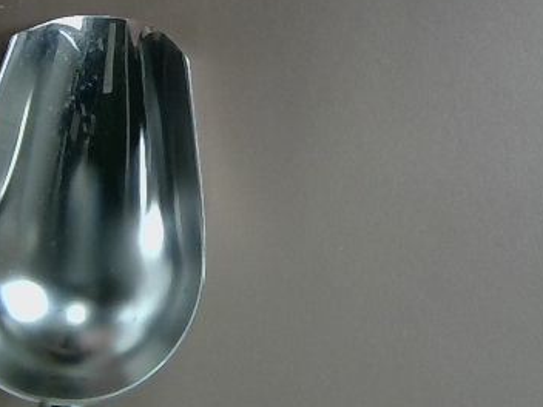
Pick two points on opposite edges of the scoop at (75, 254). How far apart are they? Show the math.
True span ~ 15.2 cm
Edge pixels: (39, 401), (134, 22)
Span in pixels = sqrt((134 - 39)**2 + (401 - 22)**2) = 391 px
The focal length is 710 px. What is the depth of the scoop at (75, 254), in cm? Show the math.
Depth = focal length * true span / span in pixels = 710 * 15.2 / 391 = 27.6 cm
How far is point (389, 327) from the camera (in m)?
0.323
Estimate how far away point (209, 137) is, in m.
0.311
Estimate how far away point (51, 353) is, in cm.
28.0
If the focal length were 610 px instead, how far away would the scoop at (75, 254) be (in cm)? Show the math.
Depth = focal length * true span / span in pixels = 610 * 15.2 / 391 = 23.7 cm
